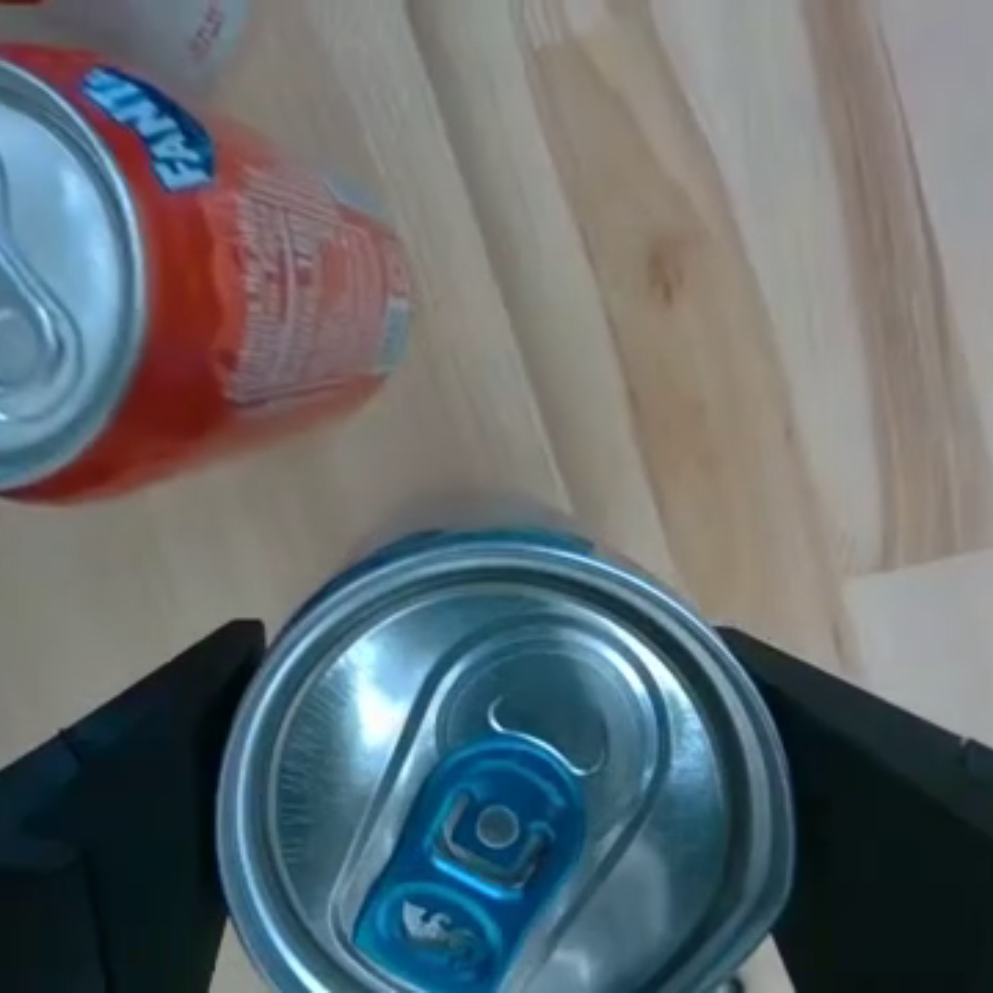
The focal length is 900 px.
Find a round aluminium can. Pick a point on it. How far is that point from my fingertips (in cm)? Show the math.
Where the fingertips would meet: at (482, 661), depth ~ 11.0 cm
Round aluminium can: at (511, 828), depth ~ 8.0 cm
Ahead = object depth - fingertip depth = 8.0 - 11.0 = -3.0 cm
Right of the fingertips ~ 0.0 cm
Down from the fingertips ~ 1.0 cm
Distance = sqrt(ahead**2 + right**2 + down**2) = sqrt((-3.0)**2 + 0.0**2 + 1.0**2) = 3.2 cm
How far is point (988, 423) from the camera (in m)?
0.236
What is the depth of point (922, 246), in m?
0.231
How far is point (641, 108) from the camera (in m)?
0.242
